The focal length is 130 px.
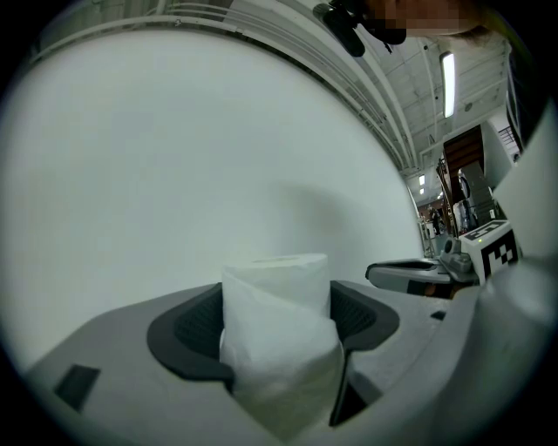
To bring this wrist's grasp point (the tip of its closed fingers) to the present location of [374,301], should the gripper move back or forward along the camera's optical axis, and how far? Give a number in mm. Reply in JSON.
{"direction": "back", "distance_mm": 62}

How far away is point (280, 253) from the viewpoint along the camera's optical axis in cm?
19.0

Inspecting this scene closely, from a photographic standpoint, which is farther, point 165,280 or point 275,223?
point 275,223

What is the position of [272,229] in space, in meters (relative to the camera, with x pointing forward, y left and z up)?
(0.192, 0.008, -0.010)

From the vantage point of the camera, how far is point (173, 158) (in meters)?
0.143

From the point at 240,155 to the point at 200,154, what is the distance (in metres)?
0.063

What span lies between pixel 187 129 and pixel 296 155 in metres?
0.215

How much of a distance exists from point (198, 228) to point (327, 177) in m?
0.298

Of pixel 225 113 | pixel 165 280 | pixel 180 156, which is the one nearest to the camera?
pixel 165 280

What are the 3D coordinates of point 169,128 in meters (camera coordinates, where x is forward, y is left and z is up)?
(0.146, 0.172, 0.150)

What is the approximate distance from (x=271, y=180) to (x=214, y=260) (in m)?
0.151

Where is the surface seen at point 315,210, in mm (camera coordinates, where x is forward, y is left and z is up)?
(249, -72, 24)

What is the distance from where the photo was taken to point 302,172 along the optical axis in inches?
10.33

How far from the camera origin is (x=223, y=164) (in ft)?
0.590

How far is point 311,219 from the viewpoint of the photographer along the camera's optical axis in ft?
0.784

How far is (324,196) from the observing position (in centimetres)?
27.9

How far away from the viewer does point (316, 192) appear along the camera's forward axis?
269mm

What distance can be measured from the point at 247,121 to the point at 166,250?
26.9cm

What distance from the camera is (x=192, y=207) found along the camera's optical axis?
145mm

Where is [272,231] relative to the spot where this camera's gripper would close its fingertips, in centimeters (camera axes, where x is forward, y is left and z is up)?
(8.2, 1.6, 4.1)

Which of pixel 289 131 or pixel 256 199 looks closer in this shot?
pixel 256 199

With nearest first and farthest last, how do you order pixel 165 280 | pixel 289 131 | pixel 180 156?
pixel 165 280
pixel 180 156
pixel 289 131

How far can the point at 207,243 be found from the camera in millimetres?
144

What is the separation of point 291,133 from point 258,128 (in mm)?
92

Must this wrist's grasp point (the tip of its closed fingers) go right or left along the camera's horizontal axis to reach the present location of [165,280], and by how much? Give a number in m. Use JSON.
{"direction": "left", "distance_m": 0.132}

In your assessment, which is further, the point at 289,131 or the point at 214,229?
the point at 289,131

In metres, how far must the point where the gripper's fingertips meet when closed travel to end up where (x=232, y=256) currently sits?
0.080
